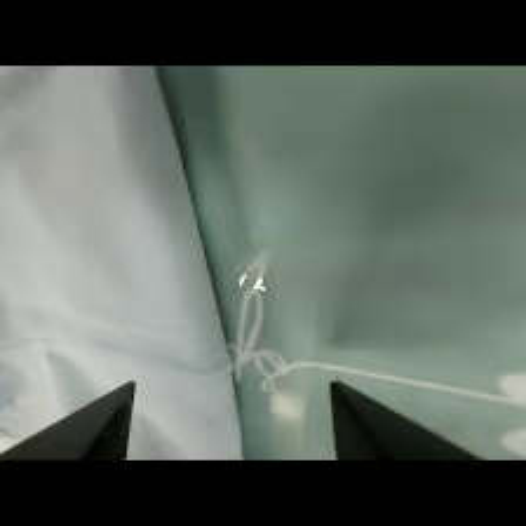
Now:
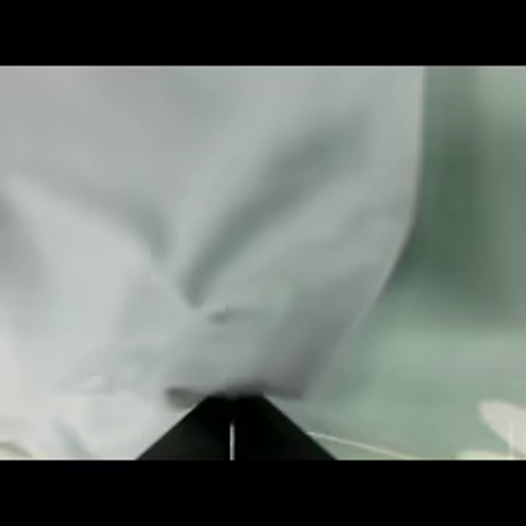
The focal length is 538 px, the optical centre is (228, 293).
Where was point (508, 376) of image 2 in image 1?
out of view
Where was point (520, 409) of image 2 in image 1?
out of view
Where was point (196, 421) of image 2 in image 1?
on the gripper
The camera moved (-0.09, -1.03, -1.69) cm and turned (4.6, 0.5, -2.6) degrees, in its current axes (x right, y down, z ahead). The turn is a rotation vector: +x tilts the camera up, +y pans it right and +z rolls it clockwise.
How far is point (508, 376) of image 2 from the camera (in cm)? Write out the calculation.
Match in image 1: out of view, so can't triangulate
Depth ≈ 14.5 cm
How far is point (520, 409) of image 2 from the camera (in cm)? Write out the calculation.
Match in image 1: out of view, so can't triangulate
Depth ≈ 14.9 cm
